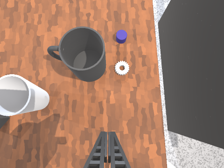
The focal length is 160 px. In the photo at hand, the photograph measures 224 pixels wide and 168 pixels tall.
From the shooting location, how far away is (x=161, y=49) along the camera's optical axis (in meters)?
1.330

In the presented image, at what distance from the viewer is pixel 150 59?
396 millimetres

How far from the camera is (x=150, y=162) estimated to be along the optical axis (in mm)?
357

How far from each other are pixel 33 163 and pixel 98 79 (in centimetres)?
23.7

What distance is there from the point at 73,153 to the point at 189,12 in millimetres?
892

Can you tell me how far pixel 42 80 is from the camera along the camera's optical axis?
38.2cm

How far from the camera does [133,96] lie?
380 millimetres

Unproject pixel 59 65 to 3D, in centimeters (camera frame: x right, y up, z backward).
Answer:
(-12.7, 4.6, -38.9)

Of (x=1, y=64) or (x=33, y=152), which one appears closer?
(x=33, y=152)

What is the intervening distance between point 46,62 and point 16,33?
0.366 ft

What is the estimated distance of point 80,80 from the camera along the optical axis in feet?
1.260

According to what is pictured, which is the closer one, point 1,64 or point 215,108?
point 1,64

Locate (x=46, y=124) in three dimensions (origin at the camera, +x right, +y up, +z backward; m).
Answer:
(-0.150, -0.094, -0.365)

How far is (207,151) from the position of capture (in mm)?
1228

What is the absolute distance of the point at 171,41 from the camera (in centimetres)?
110.8

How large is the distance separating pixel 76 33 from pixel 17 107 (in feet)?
0.610

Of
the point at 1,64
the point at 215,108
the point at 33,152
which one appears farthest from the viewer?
the point at 215,108

